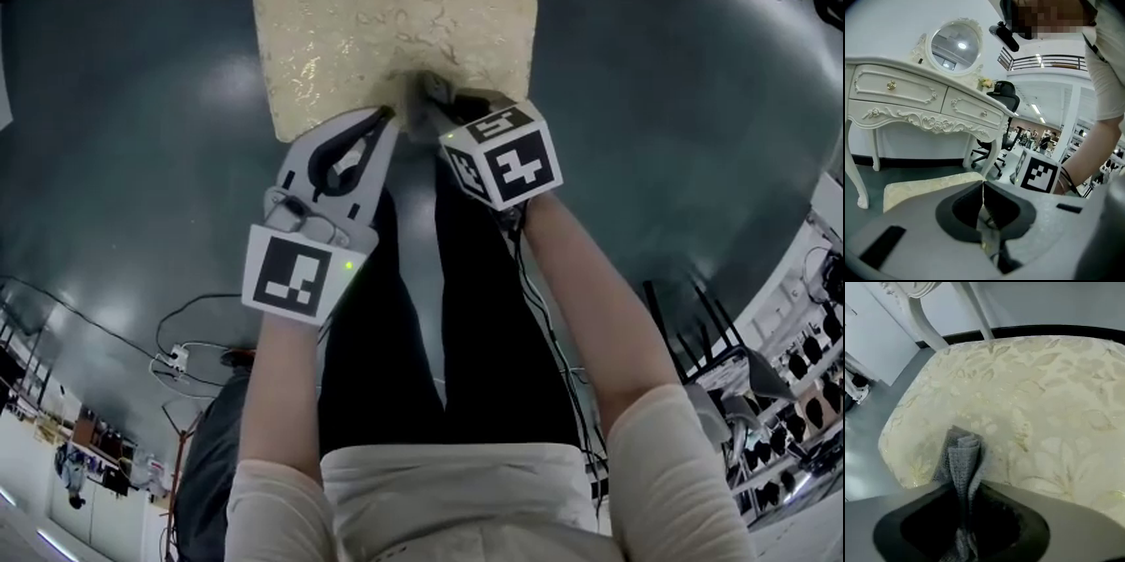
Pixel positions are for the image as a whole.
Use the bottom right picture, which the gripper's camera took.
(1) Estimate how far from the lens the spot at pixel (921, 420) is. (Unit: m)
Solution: Roughly 0.168 m.
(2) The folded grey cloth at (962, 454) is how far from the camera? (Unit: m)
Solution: Estimated at 0.103 m.
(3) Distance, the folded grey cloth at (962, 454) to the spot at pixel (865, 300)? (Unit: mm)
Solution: ~1707 mm
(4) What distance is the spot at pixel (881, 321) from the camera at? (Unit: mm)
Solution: 971 mm or so.
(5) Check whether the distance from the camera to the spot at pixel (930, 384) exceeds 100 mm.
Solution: yep
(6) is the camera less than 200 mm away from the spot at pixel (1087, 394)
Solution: yep
